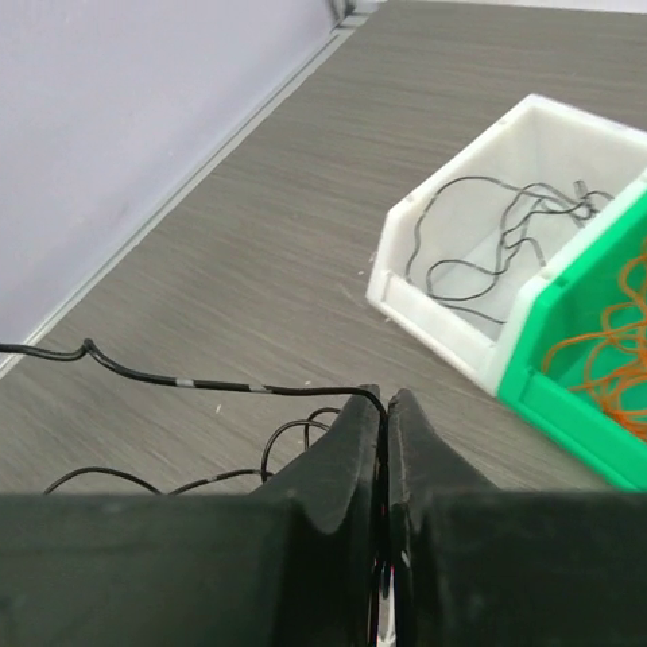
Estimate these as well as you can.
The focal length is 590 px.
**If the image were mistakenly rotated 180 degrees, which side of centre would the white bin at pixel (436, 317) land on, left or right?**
left

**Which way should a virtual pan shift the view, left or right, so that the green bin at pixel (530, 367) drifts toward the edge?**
left

